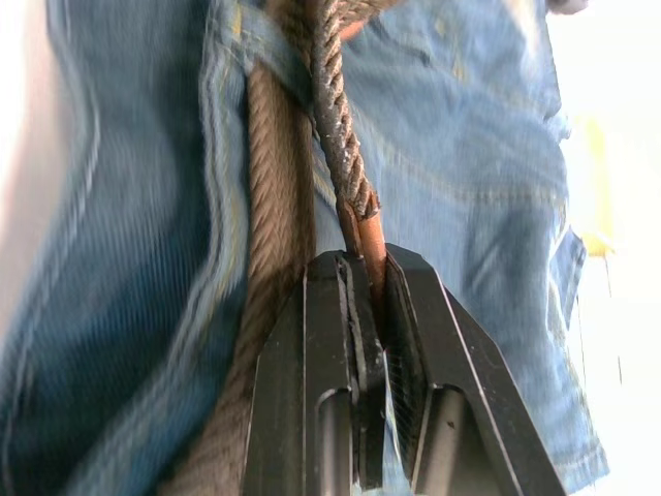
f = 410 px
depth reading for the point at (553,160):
24.3 cm
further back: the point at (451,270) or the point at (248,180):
The point at (451,270)
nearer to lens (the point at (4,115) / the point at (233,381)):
The point at (233,381)
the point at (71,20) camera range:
10.7 cm
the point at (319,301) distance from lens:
7.0 cm
